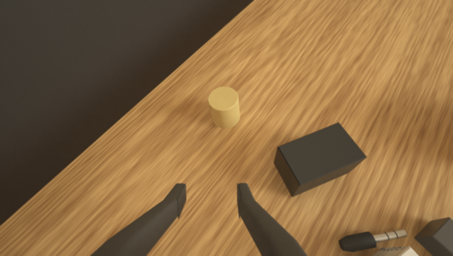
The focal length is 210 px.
Operator: How far from the tips of my gripper is the box at x=317, y=158, in centimeters? Return JSON.
Robot: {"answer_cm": 10.2}
Operator: How far from the tips of my gripper is the plug, in centimeters? Return JSON.
Robot: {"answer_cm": 14.3}
Operator: How far from the tips of my gripper is the cylinder, in centimeters? Return JSON.
Robot: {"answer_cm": 11.0}
Operator: How far from the tips of my gripper is the spot at pixel x=142, y=201, in centimeters? Return JSON.
Robot: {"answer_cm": 12.1}
